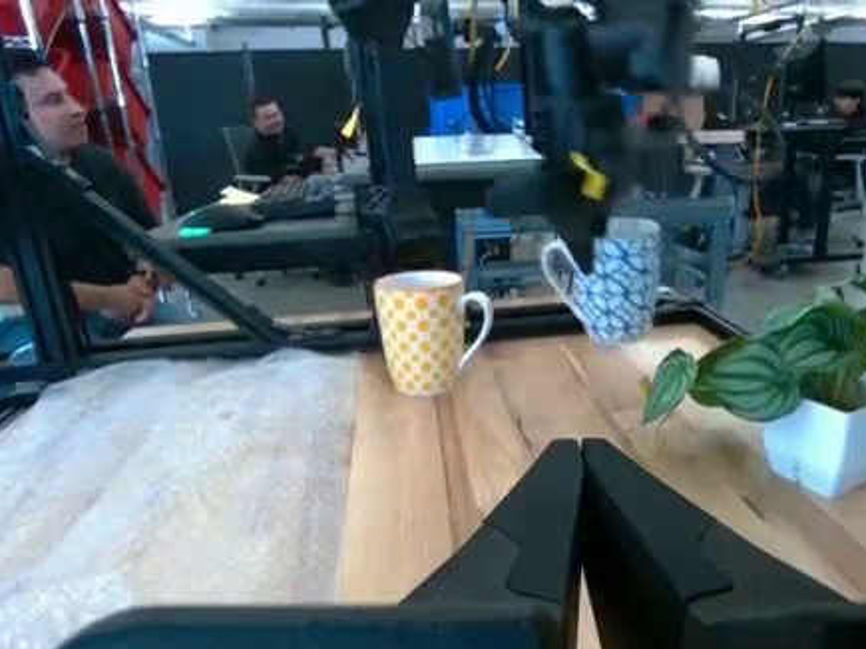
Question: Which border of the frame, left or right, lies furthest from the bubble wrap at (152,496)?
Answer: right

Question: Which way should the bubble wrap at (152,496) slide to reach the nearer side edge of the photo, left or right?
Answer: left

